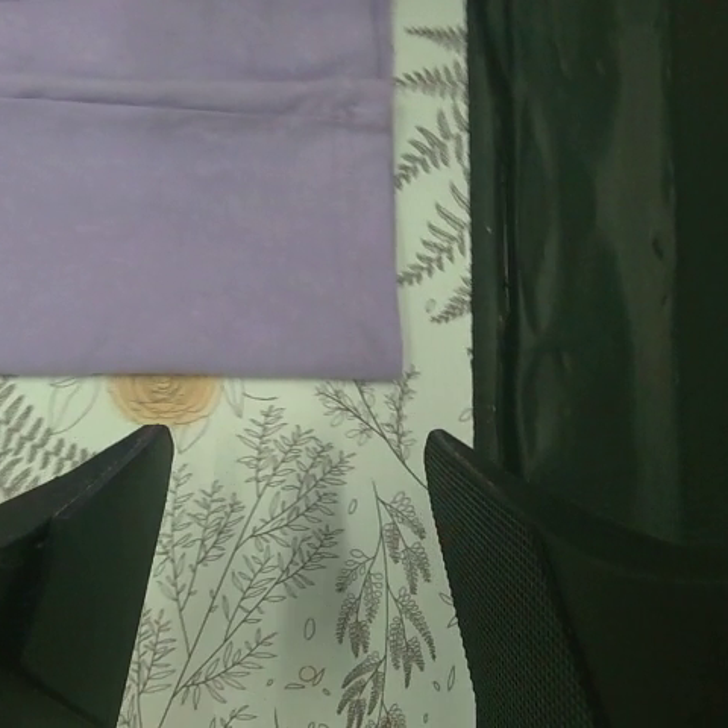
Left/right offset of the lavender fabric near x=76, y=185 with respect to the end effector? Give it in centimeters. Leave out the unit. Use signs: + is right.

-7.9

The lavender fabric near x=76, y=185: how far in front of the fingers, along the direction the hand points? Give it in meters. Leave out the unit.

0.105

